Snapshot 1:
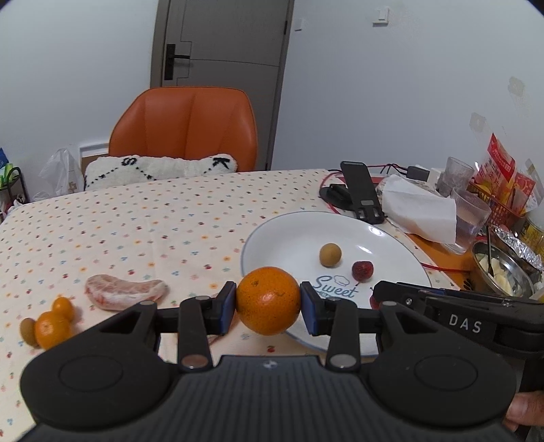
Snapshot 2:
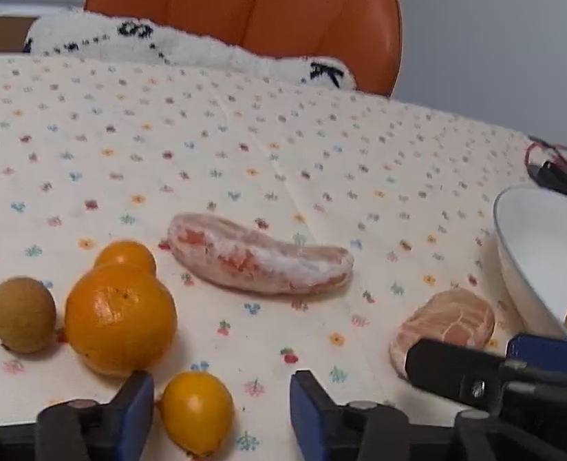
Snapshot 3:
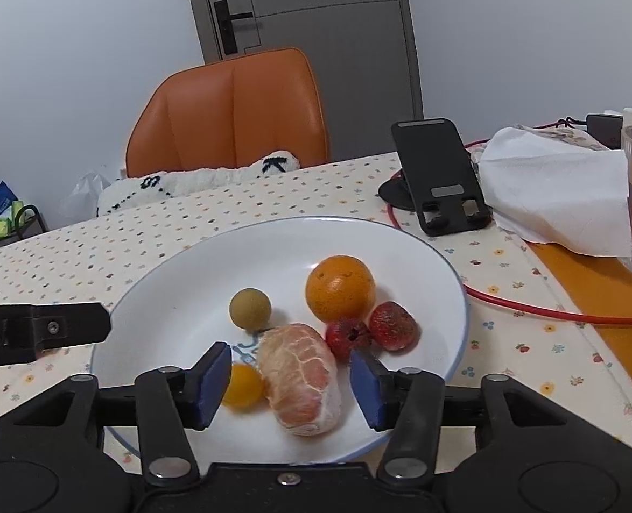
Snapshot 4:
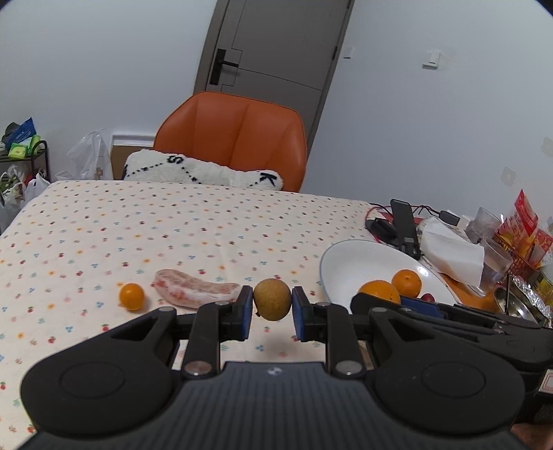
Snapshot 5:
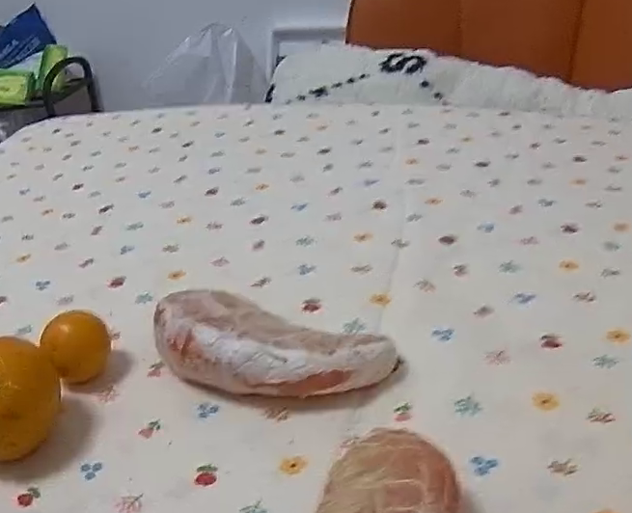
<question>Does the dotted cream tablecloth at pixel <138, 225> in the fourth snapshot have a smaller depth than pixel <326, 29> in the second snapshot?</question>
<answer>Yes</answer>
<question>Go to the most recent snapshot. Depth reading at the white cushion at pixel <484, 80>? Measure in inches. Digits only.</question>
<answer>27</answer>
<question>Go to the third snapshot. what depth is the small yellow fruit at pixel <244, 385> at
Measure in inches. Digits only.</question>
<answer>7</answer>
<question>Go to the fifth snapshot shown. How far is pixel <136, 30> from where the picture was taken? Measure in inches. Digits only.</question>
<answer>71</answer>
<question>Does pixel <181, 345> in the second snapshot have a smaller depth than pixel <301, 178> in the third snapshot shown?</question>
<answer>Yes</answer>
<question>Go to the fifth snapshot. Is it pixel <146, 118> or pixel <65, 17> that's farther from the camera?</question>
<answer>pixel <65, 17></answer>
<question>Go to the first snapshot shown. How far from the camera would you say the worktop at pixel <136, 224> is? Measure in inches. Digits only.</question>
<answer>13</answer>
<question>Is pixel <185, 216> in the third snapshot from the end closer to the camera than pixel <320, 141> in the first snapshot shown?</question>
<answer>Yes</answer>
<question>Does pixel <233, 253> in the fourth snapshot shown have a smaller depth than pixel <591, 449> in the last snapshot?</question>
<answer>No</answer>
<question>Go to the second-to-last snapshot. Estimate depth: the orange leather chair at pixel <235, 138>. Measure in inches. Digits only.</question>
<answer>31</answer>
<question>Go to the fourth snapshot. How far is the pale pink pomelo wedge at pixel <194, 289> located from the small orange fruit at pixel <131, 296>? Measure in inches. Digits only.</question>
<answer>2</answer>
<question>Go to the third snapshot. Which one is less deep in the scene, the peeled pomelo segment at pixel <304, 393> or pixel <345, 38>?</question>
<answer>peeled pomelo segment at pixel <304, 393></answer>
